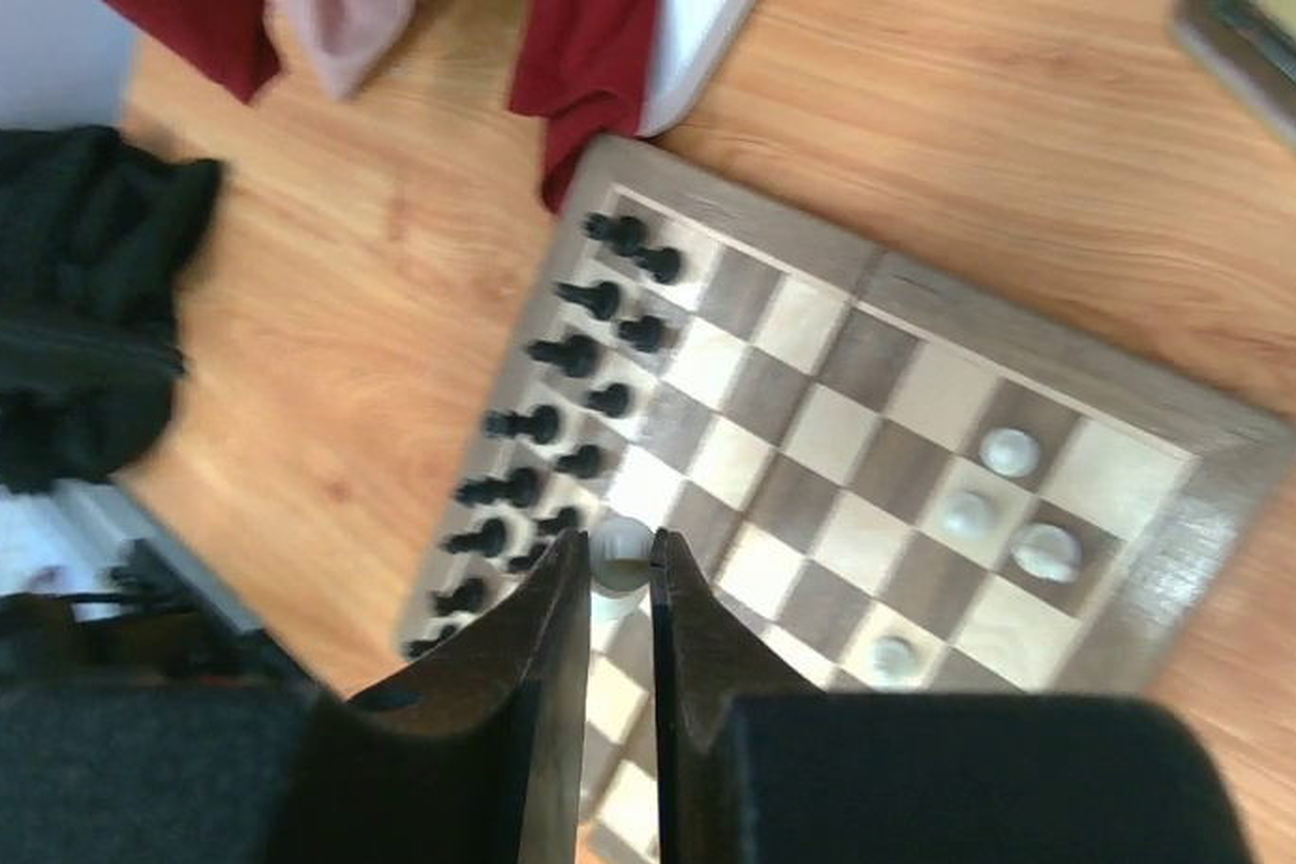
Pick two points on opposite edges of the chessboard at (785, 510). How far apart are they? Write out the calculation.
Physical size: about 29.0 cm
Endpoints: (495, 386), (1156, 670)
Apparent size = sqrt((1156 - 495)^2 + (670 - 386)^2) = 719 px
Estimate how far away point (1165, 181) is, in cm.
27.2
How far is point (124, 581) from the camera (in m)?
0.601
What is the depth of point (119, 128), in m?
0.576
